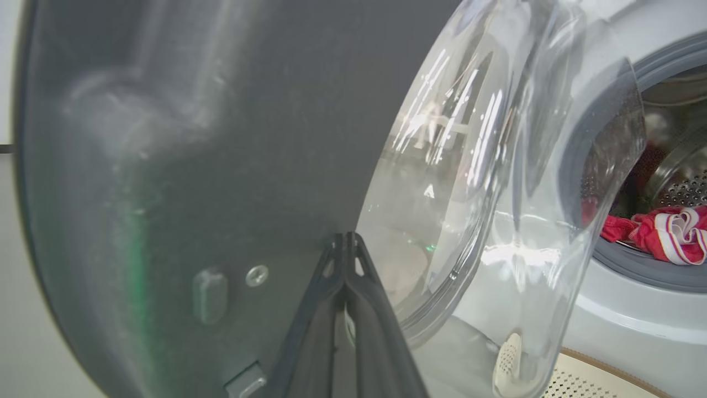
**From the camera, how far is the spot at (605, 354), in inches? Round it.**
16 inches.

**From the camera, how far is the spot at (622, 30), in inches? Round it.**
11 inches.

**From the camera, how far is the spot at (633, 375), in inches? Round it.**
16 inches.

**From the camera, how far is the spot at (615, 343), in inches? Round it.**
16 inches.

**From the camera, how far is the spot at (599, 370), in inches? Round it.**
16 inches.

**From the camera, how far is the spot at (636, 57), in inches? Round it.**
11 inches.

